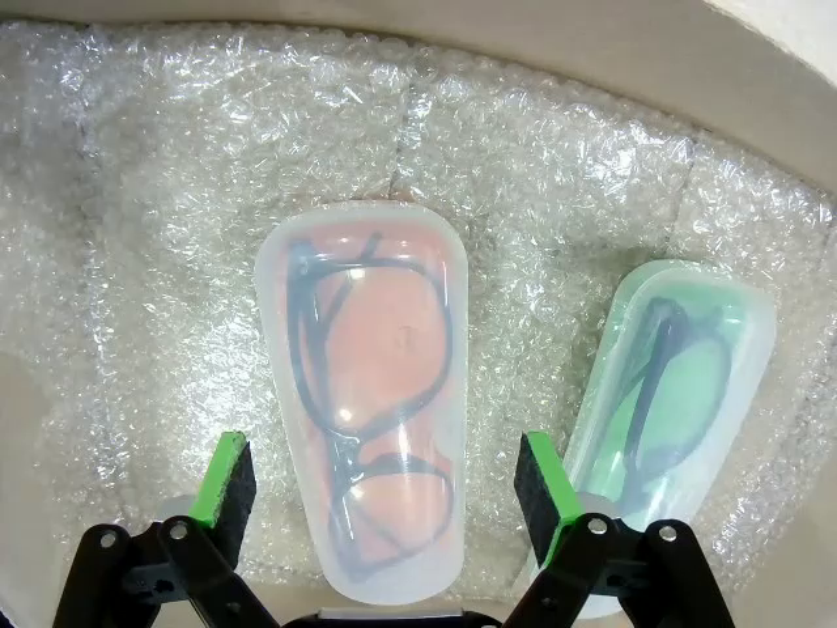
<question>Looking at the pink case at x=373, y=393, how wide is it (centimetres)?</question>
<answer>6.9</answer>
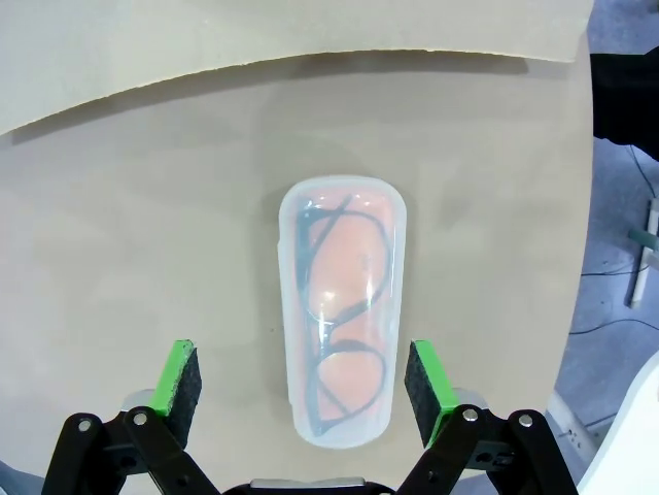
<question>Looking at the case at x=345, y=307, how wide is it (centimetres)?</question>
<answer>6.9</answer>
